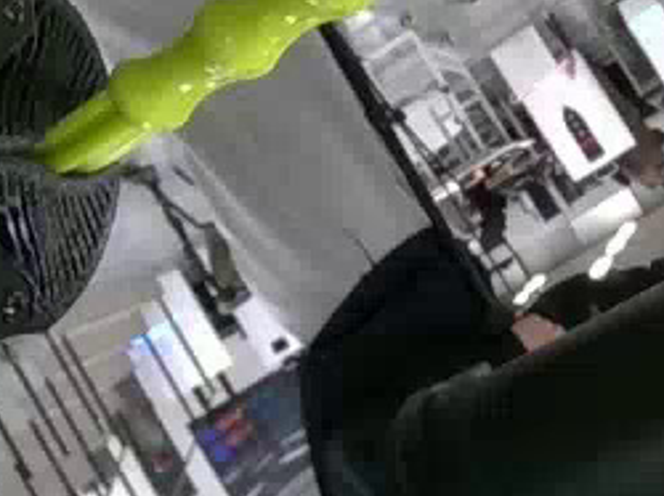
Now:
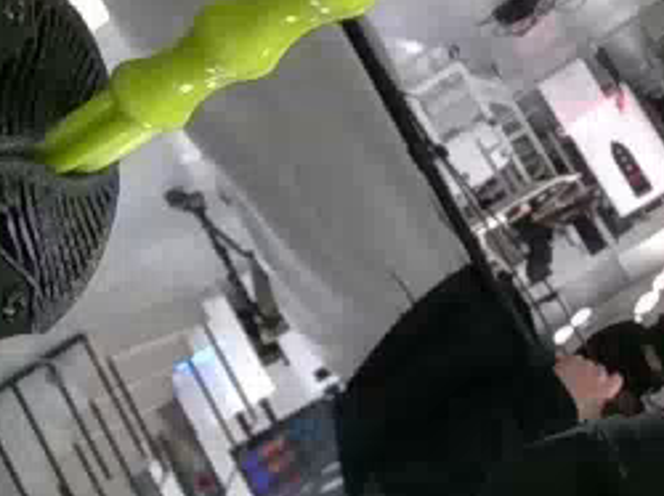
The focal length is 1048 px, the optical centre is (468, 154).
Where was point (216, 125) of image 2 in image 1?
hidden
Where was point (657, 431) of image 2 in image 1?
moved
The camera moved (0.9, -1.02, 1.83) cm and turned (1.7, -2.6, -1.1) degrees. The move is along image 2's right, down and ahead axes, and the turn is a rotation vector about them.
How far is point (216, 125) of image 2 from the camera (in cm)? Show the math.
Same point in image 1: hidden, so can't triangulate
Estimated depth ≈ 151.0 cm
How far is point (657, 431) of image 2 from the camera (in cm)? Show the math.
Same point in image 1: it moved, so can't triangulate
Estimated depth ≈ 37.7 cm
